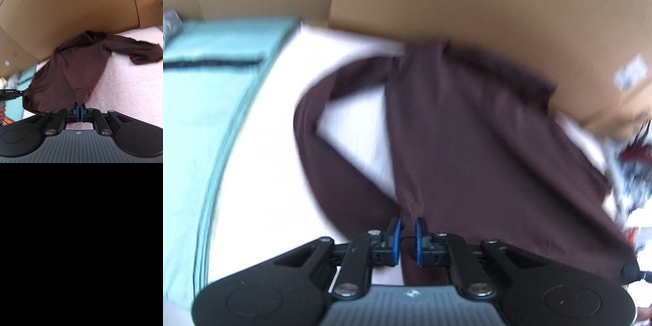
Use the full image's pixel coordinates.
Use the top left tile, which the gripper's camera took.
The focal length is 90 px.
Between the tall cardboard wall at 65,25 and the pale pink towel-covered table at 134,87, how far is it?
0.374 metres
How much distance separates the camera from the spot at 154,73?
0.214 metres
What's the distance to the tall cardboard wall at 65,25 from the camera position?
0.368 metres
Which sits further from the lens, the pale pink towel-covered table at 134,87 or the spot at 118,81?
the spot at 118,81
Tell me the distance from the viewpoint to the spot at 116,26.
0.350 metres
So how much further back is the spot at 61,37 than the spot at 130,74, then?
0.178 metres
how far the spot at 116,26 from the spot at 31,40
0.452 metres
